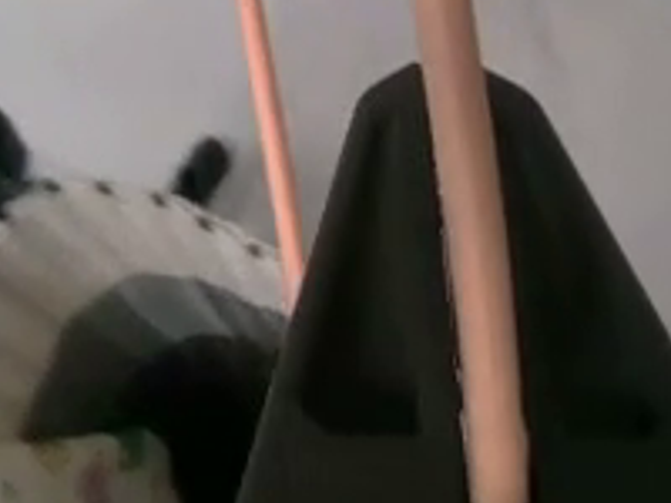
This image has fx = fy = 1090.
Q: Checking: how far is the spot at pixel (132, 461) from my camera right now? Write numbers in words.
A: Eighty-three centimetres
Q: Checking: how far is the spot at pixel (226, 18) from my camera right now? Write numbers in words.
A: One hundred nineteen centimetres
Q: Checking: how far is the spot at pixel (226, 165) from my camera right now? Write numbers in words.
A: One hundred fourteen centimetres
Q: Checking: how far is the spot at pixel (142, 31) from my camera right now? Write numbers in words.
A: One hundred nineteen centimetres
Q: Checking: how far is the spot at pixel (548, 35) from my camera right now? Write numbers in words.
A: One hundred nineteen centimetres
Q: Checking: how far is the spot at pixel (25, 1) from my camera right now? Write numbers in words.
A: One hundred nineteen centimetres
